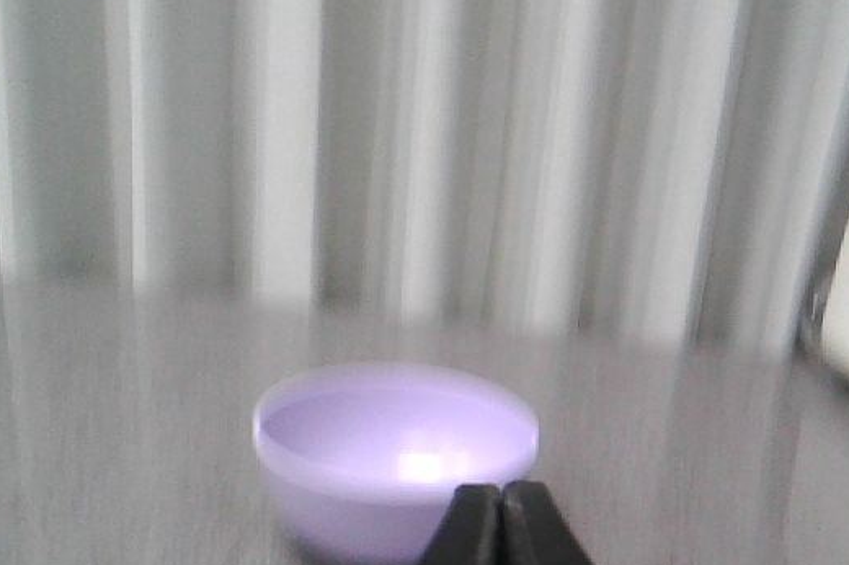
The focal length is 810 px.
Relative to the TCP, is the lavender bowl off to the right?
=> No.
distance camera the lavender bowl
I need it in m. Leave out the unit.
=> 0.439
